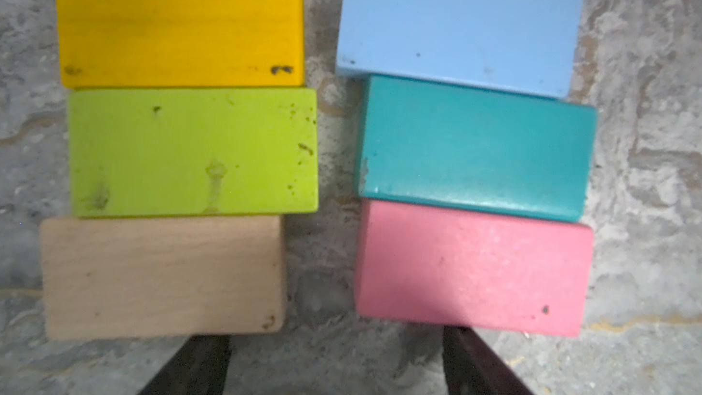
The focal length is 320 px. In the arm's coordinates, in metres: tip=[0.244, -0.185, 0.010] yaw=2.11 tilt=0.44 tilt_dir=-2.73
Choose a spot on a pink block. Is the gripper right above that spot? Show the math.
Pink block: at (448, 266)
Spot straight below the gripper: (336, 332)
Offset right in the picture ~ 0.028 m
Offset up in the picture ~ 0.024 m
Picture right, in the arm's axes = (cos(yaw), sin(yaw)) = (cos(2.11), sin(2.11)) = (-0.513, 0.858)
Picture up, in the arm's axes = (-sin(yaw), cos(yaw)) = (-0.858, -0.513)
Move = offset right * picture right + offset up * picture up = 0.028 * (-0.513, 0.858) + 0.024 * (-0.858, -0.513) = (-0.035, 0.012) m
Goal = tip + move = (0.244, -0.185) + (-0.035, 0.012) = (0.209, -0.173) m
Length of the move = sqrt((-0.035)**2 + 0.012**2) = 0.037 m
Lined up (within 0.02 m)? 0.037 >= 0.02, so no
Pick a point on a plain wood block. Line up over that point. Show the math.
Plain wood block: at (139, 276)
Spot straight below the gripper: (336, 332)
Offset right in the picture ~ -0.051 m
Offset up in the picture ~ 0.022 m
Picture right, in the arm's axes = (cos(yaw), sin(yaw)) = (cos(2.11), sin(2.11)) = (-0.513, 0.858)
Picture up, in the arm's axes = (-sin(yaw), cos(yaw)) = (-0.858, -0.513)
Move = offset right * picture right + offset up * picture up = -0.051 * (-0.513, 0.858) + 0.022 * (-0.858, -0.513) = (0.007, -0.055) m
Goal = tip + move = (0.244, -0.185) + (0.007, -0.055) = (0.251, -0.240) m
Length of the move = sqrt(0.007**2 + (-0.055)**2) = 0.055 m
Lined up to begin with (within 0.02 m)? 0.055 >= 0.02, so no
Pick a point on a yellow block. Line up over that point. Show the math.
Yellow block: at (159, 23)
Spot straight below the gripper: (336, 332)
Offset right in the picture ~ -0.043 m
Offset up in the picture ~ 0.082 m
Picture right, in the arm's axes = (cos(yaw), sin(yaw)) = (cos(2.11), sin(2.11)) = (-0.513, 0.858)
Picture up, in the arm's axes = (-sin(yaw), cos(yaw)) = (-0.858, -0.513)
Move = offset right * picture right + offset up * picture up = -0.043 * (-0.513, 0.858) + 0.082 * (-0.858, -0.513) = (-0.048, -0.079) m
Goal = tip + move = (0.244, -0.185) + (-0.048, -0.079) = (0.196, -0.264) m
Length of the move = sqrt((-0.048)**2 + (-0.079)**2) = 0.092 m
Lined up to begin with (within 0.02 m)? 0.092 >= 0.02, so no
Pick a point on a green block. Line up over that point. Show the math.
Green block: at (172, 152)
Spot straight below the gripper: (336, 332)
Offset right in the picture ~ -0.041 m
Offset up in the picture ~ 0.052 m
Picture right, in the arm's axes = (cos(yaw), sin(yaw)) = (cos(2.11), sin(2.11)) = (-0.513, 0.858)
Picture up, in the arm's axes = (-sin(yaw), cos(yaw)) = (-0.858, -0.513)
Move = offset right * picture right + offset up * picture up = -0.041 * (-0.513, 0.858) + 0.052 * (-0.858, -0.513) = (-0.024, -0.062) m
Goal = tip + move = (0.244, -0.185) + (-0.024, -0.062) = (0.220, -0.247) m
Length of the move = sqrt((-0.024)**2 + (-0.062)**2) = 0.066 m
Lined up to begin with (within 0.02 m)? 0.066 >= 0.02, so no
